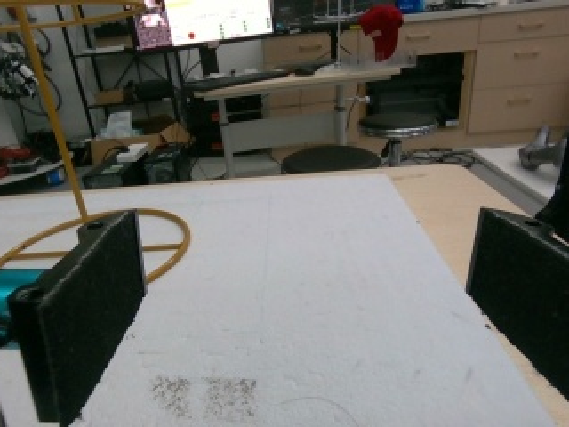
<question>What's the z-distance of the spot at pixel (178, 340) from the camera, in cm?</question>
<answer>21.2 cm</answer>
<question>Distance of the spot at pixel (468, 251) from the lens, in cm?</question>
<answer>30.9 cm</answer>
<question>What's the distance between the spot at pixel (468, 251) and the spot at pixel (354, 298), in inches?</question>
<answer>5.0 in</answer>
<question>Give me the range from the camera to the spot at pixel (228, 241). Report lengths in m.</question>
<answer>0.317 m</answer>
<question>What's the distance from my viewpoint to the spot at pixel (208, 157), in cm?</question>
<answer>284.5 cm</answer>
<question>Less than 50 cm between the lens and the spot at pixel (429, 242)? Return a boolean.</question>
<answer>true</answer>
